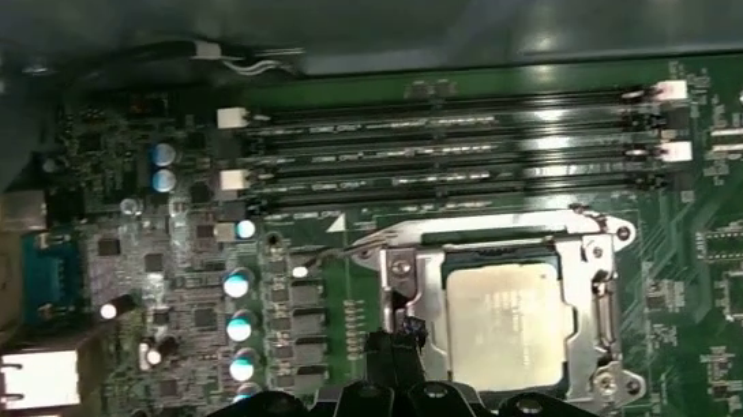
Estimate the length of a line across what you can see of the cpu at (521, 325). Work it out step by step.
True size ~ 4.5 cm
Opposite edges: (448, 329), (573, 323)
Size in the image = sqrt((573 - 448)**2 + (329 - 323)**2) = 125 px
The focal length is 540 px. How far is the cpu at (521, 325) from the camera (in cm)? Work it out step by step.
Distance from the camera = focal length * true size / size in the image = 540 * 4.5 / 125 = 19.4 cm
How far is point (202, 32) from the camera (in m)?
0.14
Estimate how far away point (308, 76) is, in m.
0.20
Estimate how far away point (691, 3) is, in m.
0.13
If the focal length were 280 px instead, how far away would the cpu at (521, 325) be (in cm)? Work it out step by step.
Distance from the camera = focal length * true size / size in the image = 280 * 4.5 / 125 = 10.1 cm
